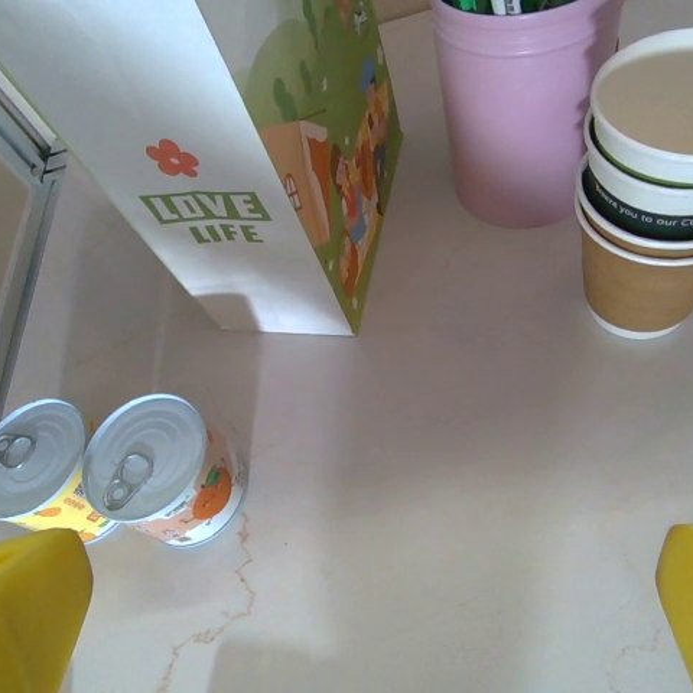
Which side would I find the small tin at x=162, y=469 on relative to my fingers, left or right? Left
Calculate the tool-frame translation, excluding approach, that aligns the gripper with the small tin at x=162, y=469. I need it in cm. 11.3cm left / 12.3cm down
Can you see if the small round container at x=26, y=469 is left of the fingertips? Yes
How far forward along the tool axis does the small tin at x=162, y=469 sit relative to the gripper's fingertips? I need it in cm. 17.9cm
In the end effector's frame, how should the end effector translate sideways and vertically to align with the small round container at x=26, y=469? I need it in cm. 19.9cm left / 13.5cm down
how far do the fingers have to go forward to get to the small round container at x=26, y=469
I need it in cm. 19.4cm
